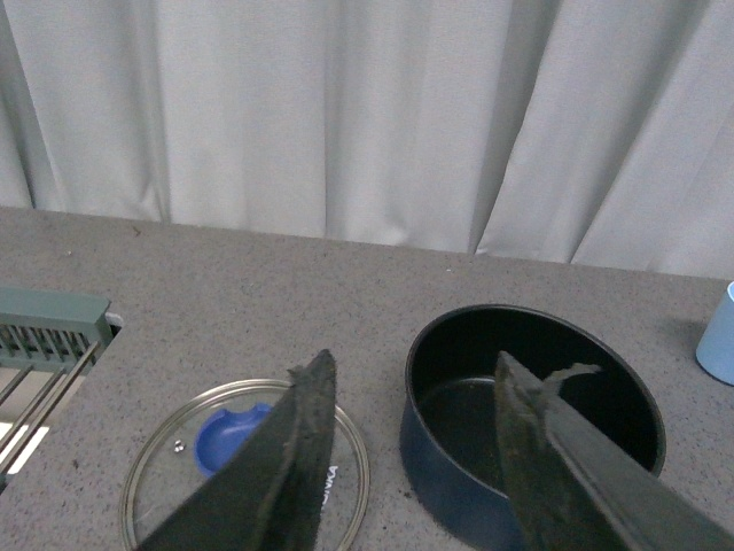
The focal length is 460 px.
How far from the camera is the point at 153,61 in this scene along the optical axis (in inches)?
19.63

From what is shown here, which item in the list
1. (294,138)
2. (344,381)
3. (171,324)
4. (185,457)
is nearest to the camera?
(185,457)

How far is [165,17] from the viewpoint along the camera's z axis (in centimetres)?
46.4

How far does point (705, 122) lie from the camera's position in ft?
1.537

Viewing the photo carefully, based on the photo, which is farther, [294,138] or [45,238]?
[45,238]

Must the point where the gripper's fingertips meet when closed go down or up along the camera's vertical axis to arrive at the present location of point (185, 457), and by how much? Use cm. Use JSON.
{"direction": "down", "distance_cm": 11.1}

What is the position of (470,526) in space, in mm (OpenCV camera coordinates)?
(66, 153, 286)

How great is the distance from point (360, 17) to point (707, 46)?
1.081 ft

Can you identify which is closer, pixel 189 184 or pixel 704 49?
pixel 704 49

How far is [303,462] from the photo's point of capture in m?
0.071

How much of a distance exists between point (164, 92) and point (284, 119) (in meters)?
0.140

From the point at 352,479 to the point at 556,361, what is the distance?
0.191m

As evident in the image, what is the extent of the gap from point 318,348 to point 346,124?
0.855ft

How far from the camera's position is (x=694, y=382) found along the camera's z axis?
448 millimetres

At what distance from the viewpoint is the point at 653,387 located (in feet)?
1.444

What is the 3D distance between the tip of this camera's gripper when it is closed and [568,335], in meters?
0.302

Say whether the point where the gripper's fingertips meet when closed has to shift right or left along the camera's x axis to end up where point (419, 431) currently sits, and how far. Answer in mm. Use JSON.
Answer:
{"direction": "right", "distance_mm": 24}

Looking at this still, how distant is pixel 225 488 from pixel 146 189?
612 mm

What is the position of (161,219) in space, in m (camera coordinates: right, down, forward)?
(-0.278, -0.085, 0.618)

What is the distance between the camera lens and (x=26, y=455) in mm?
388

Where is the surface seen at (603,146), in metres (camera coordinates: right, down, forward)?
(0.271, -0.155, 0.518)

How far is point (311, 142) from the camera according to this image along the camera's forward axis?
0.525 metres

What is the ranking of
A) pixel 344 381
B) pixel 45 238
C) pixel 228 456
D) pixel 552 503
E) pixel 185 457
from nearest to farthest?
pixel 552 503, pixel 228 456, pixel 185 457, pixel 344 381, pixel 45 238

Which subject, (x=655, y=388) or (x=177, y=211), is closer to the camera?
(x=655, y=388)

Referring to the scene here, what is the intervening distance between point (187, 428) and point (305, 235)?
308 mm

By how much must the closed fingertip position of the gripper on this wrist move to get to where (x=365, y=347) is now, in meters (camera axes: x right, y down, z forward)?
(-0.012, 0.045, 0.349)

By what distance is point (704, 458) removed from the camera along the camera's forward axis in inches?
14.86
